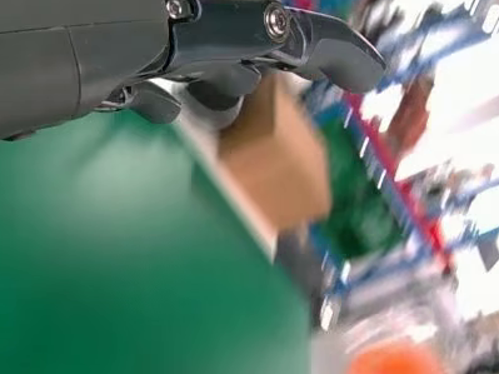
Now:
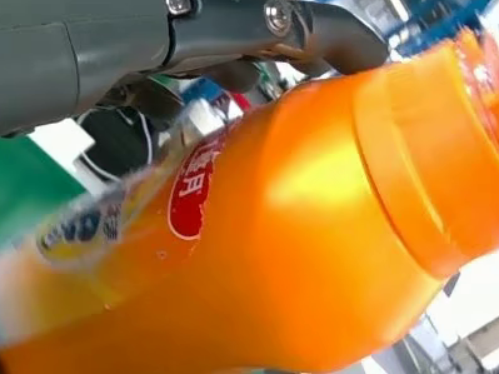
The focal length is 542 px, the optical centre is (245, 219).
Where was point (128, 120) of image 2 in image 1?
hidden
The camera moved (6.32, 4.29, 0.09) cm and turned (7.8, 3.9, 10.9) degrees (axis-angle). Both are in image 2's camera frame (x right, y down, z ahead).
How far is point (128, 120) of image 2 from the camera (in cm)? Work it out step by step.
Match in image 1: hidden, so can't triangulate
Depth: about 87.4 cm
